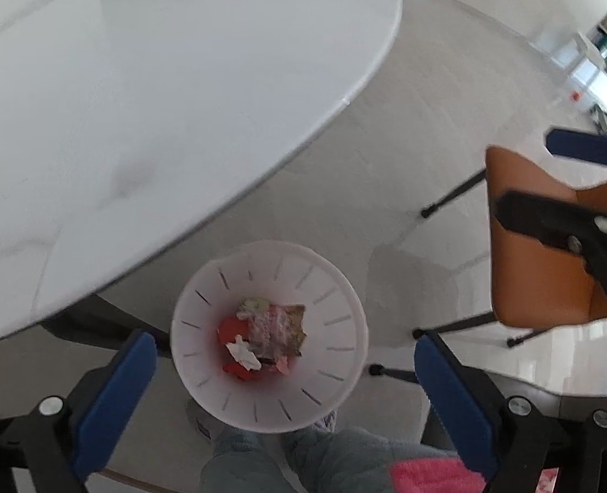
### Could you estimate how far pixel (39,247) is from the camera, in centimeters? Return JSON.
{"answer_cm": 18.5}

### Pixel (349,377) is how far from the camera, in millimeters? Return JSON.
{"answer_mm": 435}

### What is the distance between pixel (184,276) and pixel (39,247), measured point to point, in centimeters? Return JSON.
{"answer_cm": 77.7}

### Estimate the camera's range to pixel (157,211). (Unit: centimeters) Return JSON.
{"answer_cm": 21.0}

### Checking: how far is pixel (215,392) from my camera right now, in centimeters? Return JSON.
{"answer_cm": 45.4}

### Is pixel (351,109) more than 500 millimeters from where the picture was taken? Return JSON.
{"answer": true}

